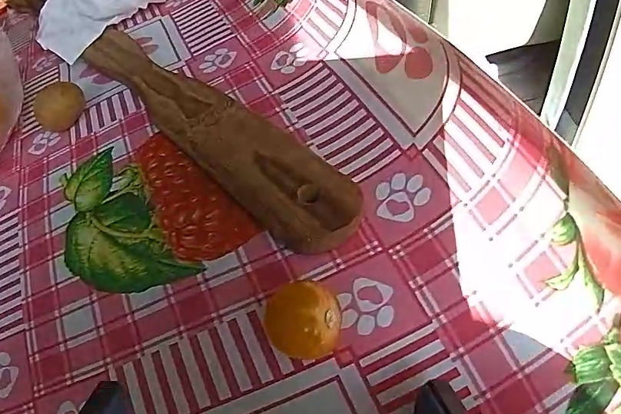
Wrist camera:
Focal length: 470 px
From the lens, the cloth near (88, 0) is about 9.3 inches away.
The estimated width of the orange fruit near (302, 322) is 0.8 inches.
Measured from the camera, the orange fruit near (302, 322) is 4.9 inches away.
